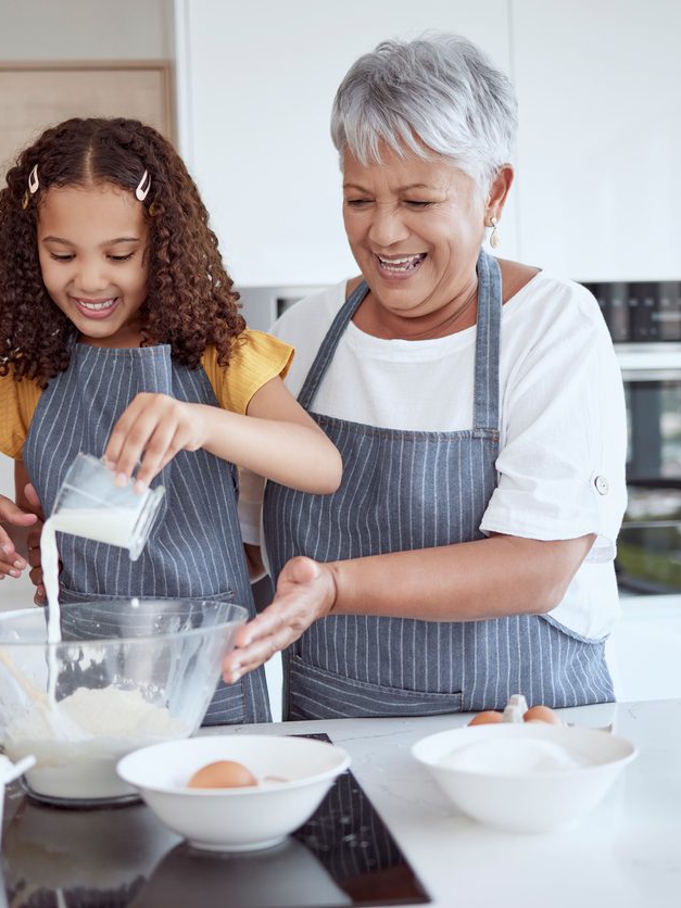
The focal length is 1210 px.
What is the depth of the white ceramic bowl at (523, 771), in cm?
90.9
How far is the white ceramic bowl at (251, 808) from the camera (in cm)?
87.0
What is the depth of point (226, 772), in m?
0.876
